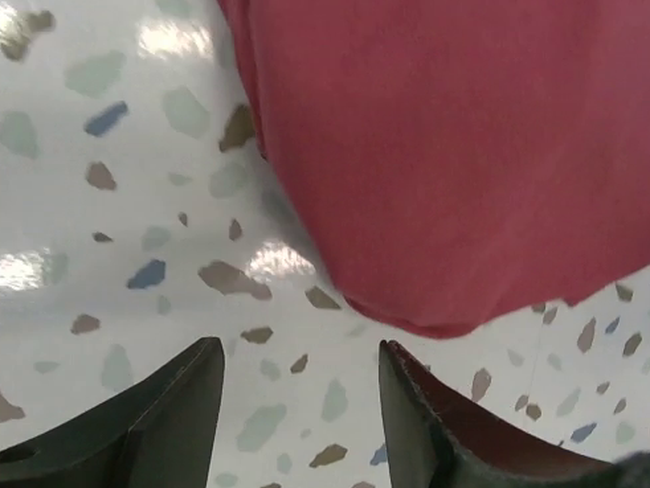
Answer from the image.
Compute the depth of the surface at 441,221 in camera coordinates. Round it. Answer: 19 centimeters.
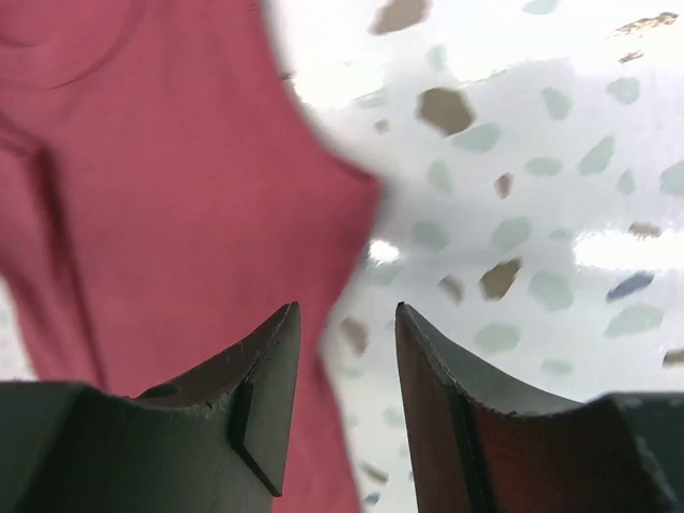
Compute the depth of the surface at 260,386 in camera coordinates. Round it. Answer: 8 centimeters.
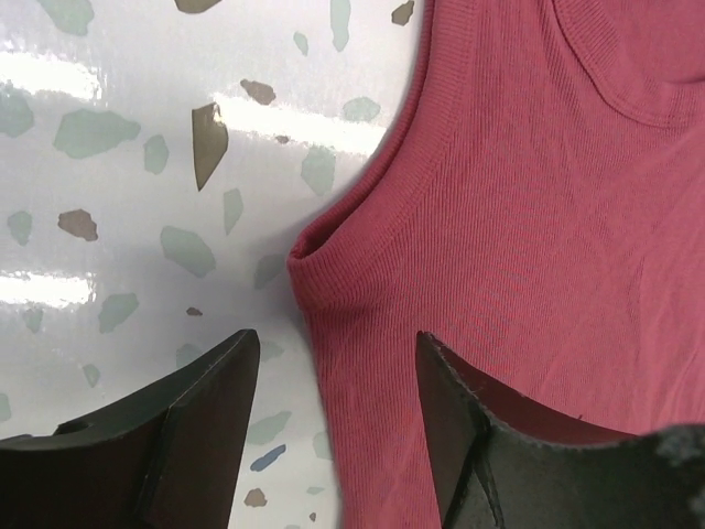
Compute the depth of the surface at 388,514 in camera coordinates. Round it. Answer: 21 centimeters.
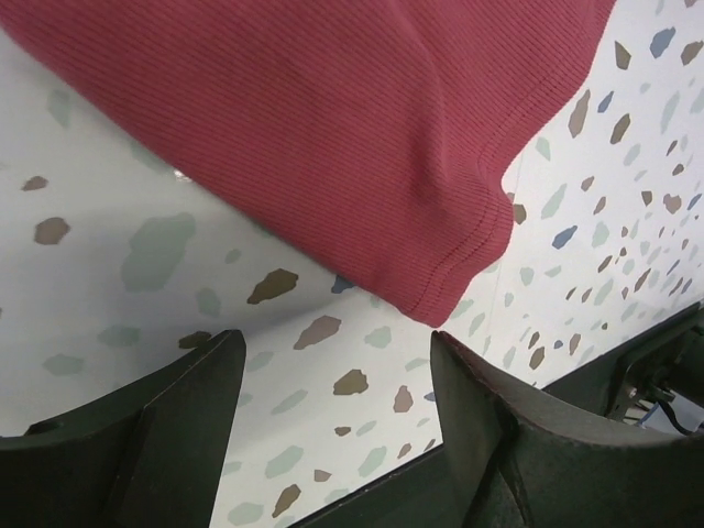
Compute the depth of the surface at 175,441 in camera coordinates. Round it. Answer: 9 centimeters.
